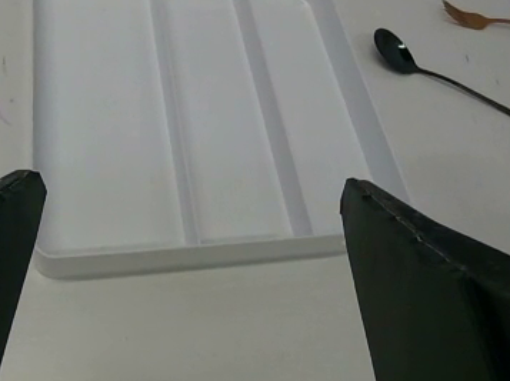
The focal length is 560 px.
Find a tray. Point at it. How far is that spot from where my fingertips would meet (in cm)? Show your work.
Where the fingertips would meet: at (188, 189), depth ≈ 14.9 cm
Tray: at (206, 120), depth ≈ 44.5 cm
Ahead = object depth - fingertip depth = 44.5 - 14.9 = 29.6 cm
Right of the fingertips ≈ 0.2 cm
Down from the fingertips ≈ -2.1 cm
Total distance = √(ahead² + right² + down²) = √(29.6² + 0.2² + (-2.1)²) = 29.7 cm
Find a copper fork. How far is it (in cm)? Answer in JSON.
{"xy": [470, 20], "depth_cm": 59.2}
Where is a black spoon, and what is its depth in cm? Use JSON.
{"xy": [397, 56], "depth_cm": 51.7}
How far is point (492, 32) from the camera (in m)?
0.59
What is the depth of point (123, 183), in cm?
39.9
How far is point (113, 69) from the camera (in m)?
0.45
